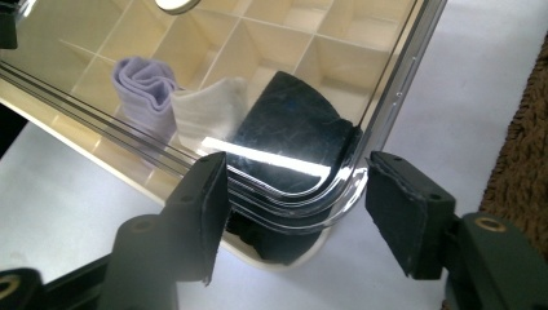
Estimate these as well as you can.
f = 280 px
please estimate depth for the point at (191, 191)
about 75 mm
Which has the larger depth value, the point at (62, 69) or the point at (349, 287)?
the point at (62, 69)
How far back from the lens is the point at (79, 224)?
about 245 mm
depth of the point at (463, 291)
about 64 mm
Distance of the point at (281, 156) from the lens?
about 128 mm
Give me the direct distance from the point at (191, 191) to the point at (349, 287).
about 137 mm
